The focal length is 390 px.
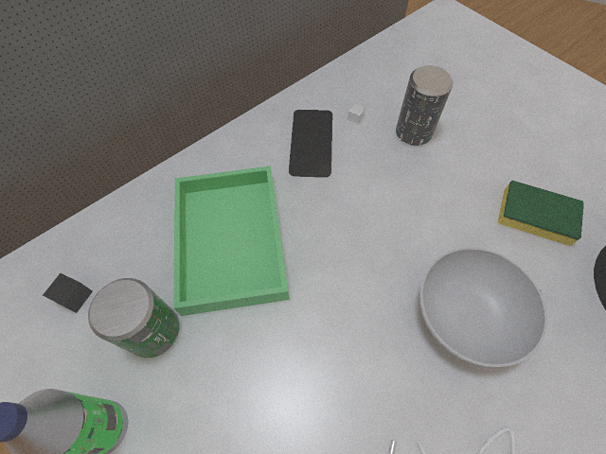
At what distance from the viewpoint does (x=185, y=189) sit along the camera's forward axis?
0.637 m

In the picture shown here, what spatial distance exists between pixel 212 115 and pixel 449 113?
0.475 m

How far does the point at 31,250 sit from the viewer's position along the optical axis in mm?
604

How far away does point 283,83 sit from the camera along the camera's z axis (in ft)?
2.971

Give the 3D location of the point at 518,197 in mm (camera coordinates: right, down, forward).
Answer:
(333, -46, 603)

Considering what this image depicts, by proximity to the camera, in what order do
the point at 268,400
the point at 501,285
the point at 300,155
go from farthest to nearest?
the point at 300,155
the point at 501,285
the point at 268,400

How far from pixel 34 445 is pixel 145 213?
0.359 meters

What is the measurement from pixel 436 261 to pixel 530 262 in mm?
168

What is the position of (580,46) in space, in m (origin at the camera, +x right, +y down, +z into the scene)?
(1.559, -1.012, 2.190)

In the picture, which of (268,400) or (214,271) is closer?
(268,400)

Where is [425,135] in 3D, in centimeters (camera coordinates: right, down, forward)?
(20.9, -15.5, 66.4)

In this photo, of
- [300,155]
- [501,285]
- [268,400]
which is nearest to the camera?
[268,400]

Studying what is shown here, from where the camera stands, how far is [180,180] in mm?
618

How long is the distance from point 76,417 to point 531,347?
1.669ft

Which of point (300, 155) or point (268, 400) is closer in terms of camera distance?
point (268, 400)

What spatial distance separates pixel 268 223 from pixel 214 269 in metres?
0.109

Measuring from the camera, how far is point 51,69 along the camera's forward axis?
0.558 meters

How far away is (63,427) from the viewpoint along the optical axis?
1.193 ft

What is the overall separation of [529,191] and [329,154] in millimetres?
323

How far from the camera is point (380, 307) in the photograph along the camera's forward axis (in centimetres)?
55.1

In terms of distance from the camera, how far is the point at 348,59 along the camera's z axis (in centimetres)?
80.3

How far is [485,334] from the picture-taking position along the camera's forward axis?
52.6 centimetres

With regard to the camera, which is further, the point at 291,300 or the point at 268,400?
the point at 291,300
